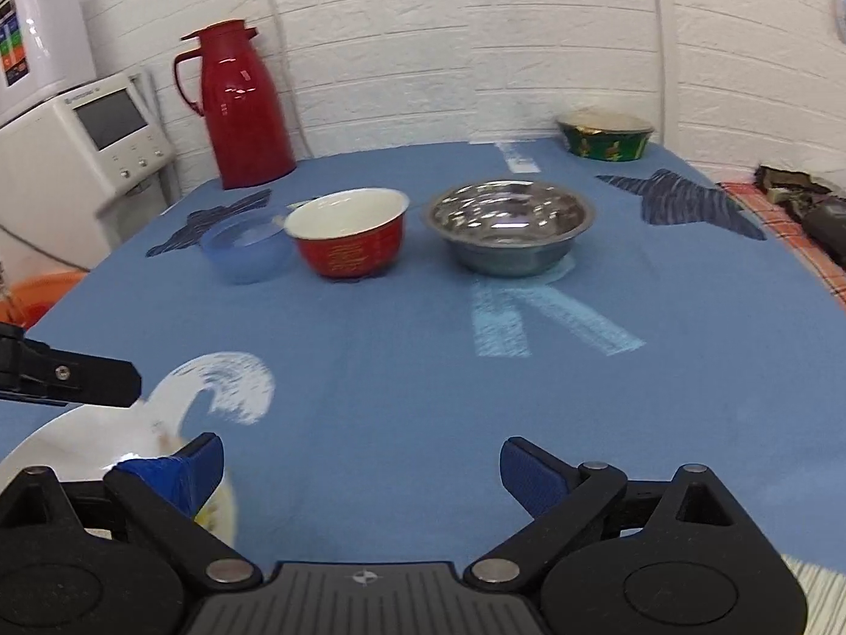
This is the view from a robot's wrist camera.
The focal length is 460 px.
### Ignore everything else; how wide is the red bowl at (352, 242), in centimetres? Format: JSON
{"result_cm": 8.8}

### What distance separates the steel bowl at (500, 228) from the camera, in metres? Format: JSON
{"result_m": 0.395}

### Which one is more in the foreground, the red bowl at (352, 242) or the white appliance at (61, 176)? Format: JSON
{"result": "red bowl"}

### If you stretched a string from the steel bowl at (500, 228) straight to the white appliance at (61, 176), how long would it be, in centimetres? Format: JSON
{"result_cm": 73.8}

